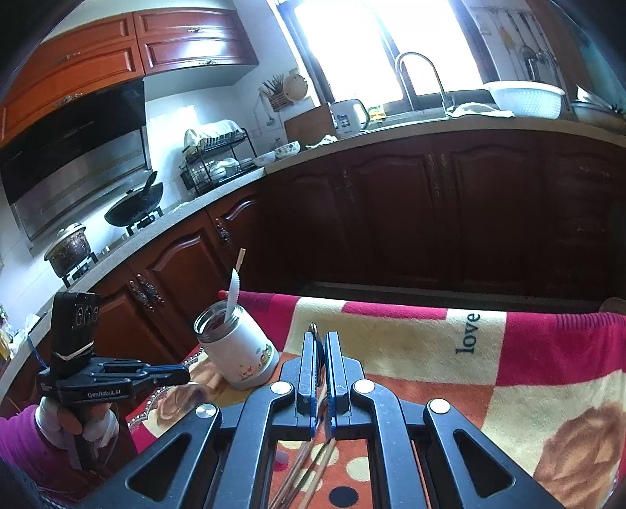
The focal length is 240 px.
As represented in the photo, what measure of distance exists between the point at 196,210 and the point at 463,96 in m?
1.434

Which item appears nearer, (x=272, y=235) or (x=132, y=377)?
(x=132, y=377)

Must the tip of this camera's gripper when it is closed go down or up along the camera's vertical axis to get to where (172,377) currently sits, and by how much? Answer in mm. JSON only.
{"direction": "down", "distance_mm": 65}

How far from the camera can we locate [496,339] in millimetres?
231

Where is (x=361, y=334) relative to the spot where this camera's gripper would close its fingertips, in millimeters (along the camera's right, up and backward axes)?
(69, -48, -219)

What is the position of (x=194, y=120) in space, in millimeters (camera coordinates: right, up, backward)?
(-843, 1106, -1268)

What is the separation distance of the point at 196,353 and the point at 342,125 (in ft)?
4.246

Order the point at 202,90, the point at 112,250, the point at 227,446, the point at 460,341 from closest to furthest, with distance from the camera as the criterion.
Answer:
the point at 227,446 < the point at 460,341 < the point at 112,250 < the point at 202,90

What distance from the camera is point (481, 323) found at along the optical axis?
25.1 centimetres

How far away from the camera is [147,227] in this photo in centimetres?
70.8

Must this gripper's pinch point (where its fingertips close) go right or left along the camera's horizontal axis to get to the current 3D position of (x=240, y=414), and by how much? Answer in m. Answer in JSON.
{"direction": "left", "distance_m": 0.027}

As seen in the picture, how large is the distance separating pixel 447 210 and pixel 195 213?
0.990 m

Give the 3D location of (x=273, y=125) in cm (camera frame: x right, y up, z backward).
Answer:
(-31.2, 114.1, -153.0)

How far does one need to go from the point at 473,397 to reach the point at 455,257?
0.802 m

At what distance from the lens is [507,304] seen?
2.688 feet

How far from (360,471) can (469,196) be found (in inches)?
34.55

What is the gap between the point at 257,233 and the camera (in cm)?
115.4

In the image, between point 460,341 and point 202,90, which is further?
point 202,90

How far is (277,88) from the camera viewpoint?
1284mm

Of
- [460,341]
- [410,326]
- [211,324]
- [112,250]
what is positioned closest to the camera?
[460,341]

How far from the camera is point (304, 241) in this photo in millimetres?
1290

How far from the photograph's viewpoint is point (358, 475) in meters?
0.202

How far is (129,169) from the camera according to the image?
0.942m

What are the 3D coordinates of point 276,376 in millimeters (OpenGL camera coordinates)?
(-64, -165, -376)

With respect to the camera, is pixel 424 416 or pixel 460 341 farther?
pixel 460 341

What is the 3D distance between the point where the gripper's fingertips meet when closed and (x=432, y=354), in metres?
0.221

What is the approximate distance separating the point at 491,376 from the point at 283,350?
0.337 metres
